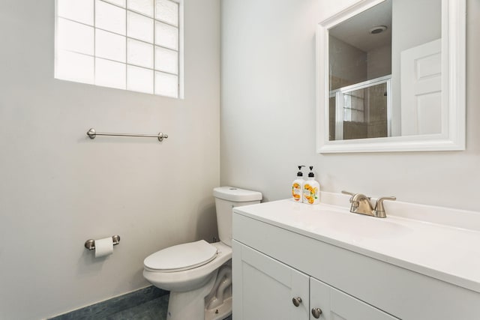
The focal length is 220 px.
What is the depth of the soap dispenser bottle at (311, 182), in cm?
119.3
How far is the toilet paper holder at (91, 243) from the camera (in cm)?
142.5
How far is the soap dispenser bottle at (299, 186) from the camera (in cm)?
125.3
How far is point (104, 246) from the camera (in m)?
1.419
